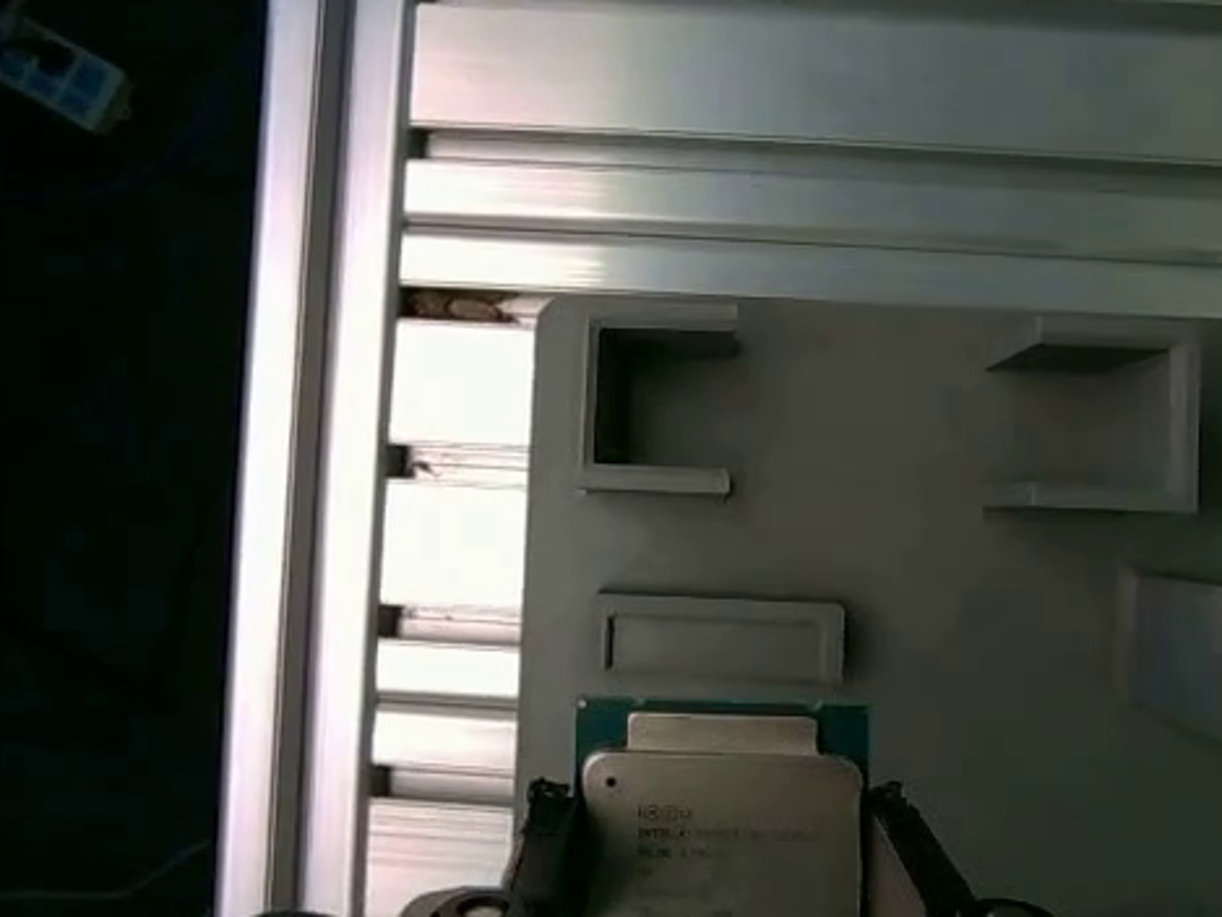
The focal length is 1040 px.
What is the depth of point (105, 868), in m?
1.117
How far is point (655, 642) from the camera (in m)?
0.237
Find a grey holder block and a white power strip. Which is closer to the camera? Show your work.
Grey holder block: pixel (655, 634), depth: about 23.7 cm
White power strip: pixel (82, 87), depth: about 110.7 cm
Depths: 23.7 < 110.7
Closer to the camera: grey holder block
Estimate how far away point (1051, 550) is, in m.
0.244
